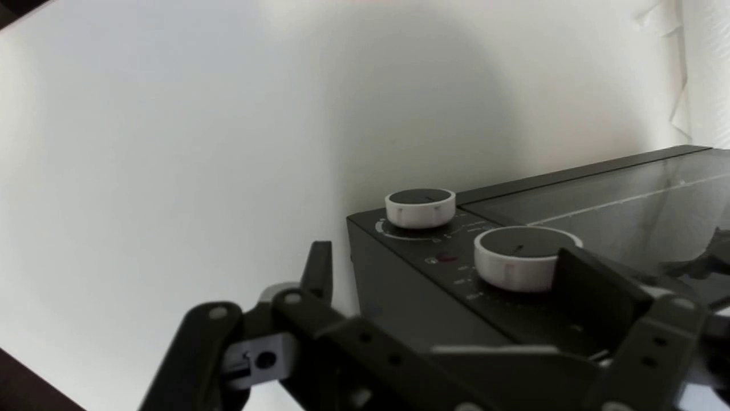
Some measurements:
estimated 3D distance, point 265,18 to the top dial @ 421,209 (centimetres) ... 16.4
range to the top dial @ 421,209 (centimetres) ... 23.3
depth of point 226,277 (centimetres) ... 28.5
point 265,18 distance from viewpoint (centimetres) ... 27.5
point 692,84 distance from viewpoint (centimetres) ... 42.2
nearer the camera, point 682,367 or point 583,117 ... point 682,367
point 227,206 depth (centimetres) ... 27.9
